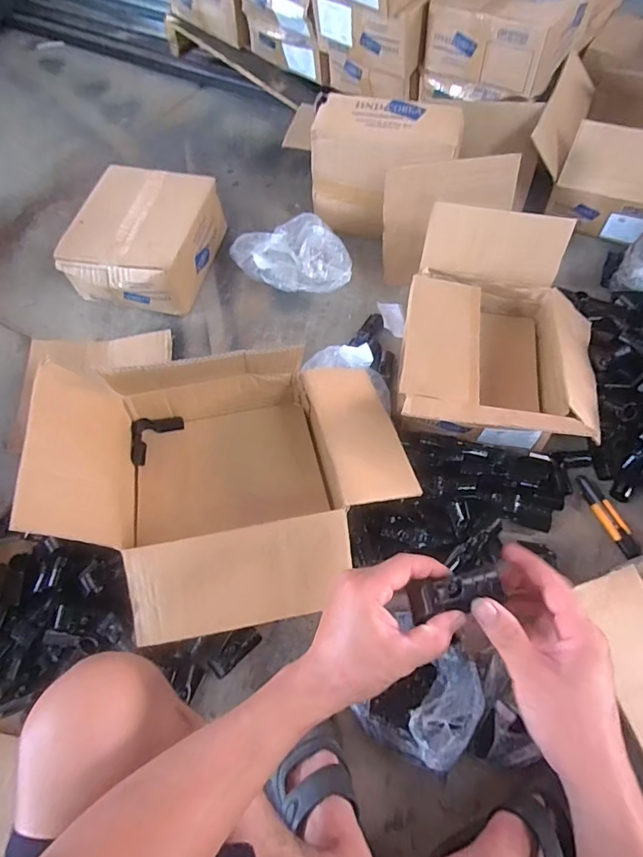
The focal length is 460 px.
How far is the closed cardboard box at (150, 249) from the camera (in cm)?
110.0
